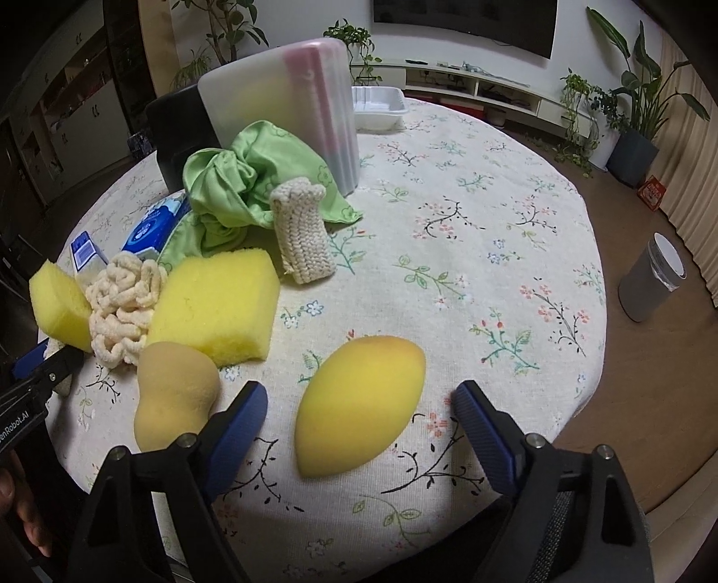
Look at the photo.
Q: How far back from pixel (447, 275) is the white tray at (377, 106) along the optical axis in centimeters?
A: 20.7
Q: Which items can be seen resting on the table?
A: The table holds several sponges, a green cloth, knitted or knotted cream items, blue and white packets, a translucent container, a black object and a white tray.
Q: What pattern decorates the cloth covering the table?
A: Flowers and leafy branches
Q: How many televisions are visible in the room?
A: One television
